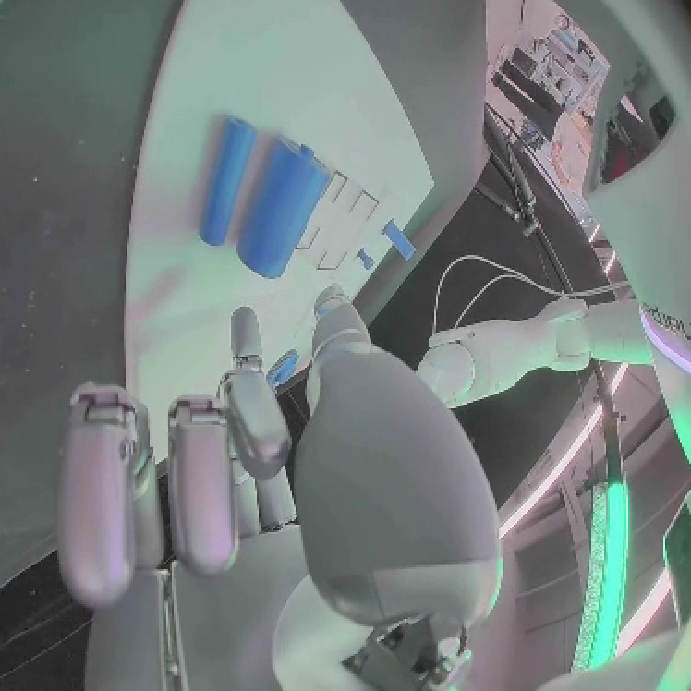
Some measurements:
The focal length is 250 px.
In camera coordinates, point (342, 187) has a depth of 0.171 meters.
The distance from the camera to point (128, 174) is 0.069 meters.
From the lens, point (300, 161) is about 0.109 meters away.
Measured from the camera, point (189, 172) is 0.088 meters away.
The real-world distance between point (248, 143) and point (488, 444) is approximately 1.196 meters.
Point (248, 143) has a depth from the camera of 0.088 meters.
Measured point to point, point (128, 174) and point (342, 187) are 0.136 meters apart.
